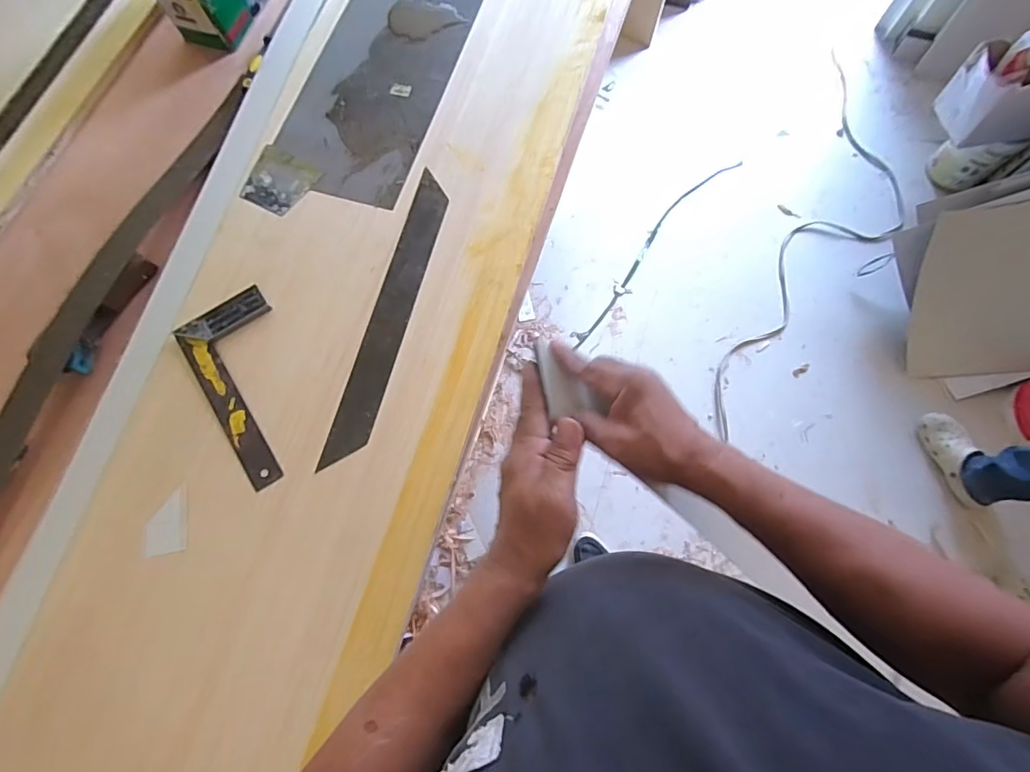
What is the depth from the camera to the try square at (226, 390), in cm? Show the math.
Edges: (197, 316), (281, 477)
Real size across the view ≈ 23.8 cm
Apparent size = √((281 − 197)² + (477 − 316)²) = 182 px
Focal length ≈ 490 px
Distance from the camera = focal length × real size ÷ apparent size = 490 × 23.8 ÷ 182 = 64.1 cm
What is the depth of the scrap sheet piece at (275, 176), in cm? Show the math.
Edges: (253, 166), (306, 194)
Real size across the view ≈ 8.9 cm
Apparent size = √((306 − 253)² + (194 − 166)²) = 60 px
Distance from the camera = focal length × real size ÷ apparent size = 490 × 8.9 ÷ 60 = 72.7 cm
